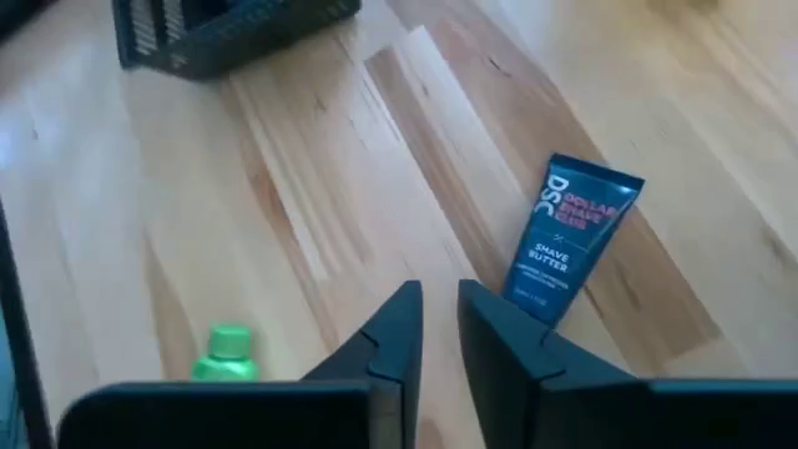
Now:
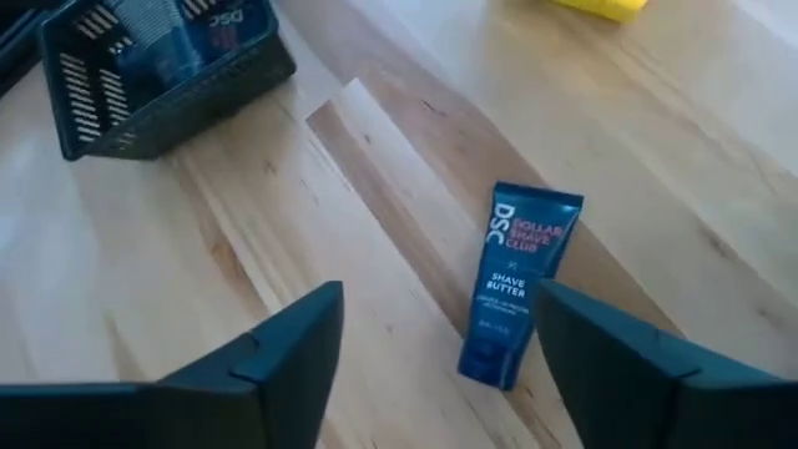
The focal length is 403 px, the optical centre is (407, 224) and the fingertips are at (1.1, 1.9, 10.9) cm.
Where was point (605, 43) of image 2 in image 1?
[696, 18]
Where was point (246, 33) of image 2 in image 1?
out of view
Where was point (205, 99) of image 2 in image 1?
[259, 27]
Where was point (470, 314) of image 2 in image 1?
[507, 280]
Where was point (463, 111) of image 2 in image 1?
[529, 75]
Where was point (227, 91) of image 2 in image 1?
[284, 22]
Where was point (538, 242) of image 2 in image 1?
[588, 219]
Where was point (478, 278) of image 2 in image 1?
[520, 246]
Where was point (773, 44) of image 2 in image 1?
out of view
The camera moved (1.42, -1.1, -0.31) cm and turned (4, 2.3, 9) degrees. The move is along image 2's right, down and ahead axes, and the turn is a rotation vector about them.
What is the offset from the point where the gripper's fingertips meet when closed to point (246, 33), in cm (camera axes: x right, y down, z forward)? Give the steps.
Same point in image 1: out of view, so can't triangulate
Estimated depth ≈ 28.1 cm
Right of the camera ≈ -11.4 cm
Down from the camera ≈ -13.5 cm
From the fingertips = (right, down, depth) - fingertips = (-11.4, -13.5, 28.1) - (1.1, 1.9, 10.9) = (-12.5, -15.4, 17.2) cm
Would the fingertips close on that exact spot? no
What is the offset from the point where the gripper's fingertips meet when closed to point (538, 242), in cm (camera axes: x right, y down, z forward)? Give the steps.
Same point in image 1: (588, 219)
Lens distortion: small
With the camera's turn undone = (588, 219) rotated by (-4, -2.3, -9) degrees = (568, 220)
Shift in x = 568 - 538 = 30 px
Pixels from centre = 568 - 407 = 161 px
Depth = (focal length × move right - pixels from centre × move ahead) / shift = (403 × 1.42 - 161 × (-0.31)) / 30 = (572.26 - (-49.91)) / 30 = 622.17 / 30 = 20.7 cm
Right of the camera = (x - centre x) × depth / focal length = (538 - 407) × 20.7 / 403 = 6.7 cm
Down from the camera = (y - centre y) × depth / focal length = (242 - 224) × 20.7 / 403 = 0.9 cm
From the fingertips = (right, down, depth) - fingertips = (6.7, 0.9, 20.7) - (1.1, 1.9, 10.9) = (5.6, -1.0, 9.8) cm
Would the fingertips close on that exact spot? no
